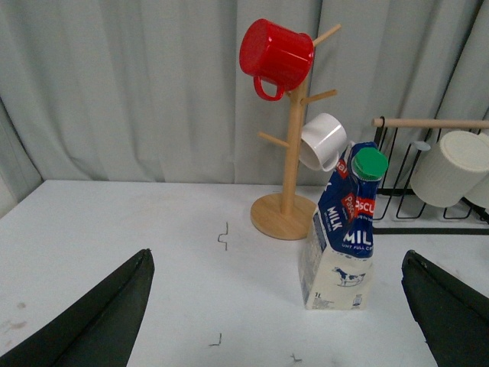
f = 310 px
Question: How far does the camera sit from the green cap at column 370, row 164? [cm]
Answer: About 28.4 centimeters.

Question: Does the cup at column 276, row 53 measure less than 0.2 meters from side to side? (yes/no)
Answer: yes

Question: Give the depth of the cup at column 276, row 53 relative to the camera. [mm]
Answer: The depth is 350 millimeters.

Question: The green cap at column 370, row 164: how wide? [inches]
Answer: Something like 1.2 inches.

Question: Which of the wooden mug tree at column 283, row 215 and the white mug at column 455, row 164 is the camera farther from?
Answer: the wooden mug tree

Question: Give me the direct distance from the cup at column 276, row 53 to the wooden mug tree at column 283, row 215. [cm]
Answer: Straight line: 26.9 centimeters.

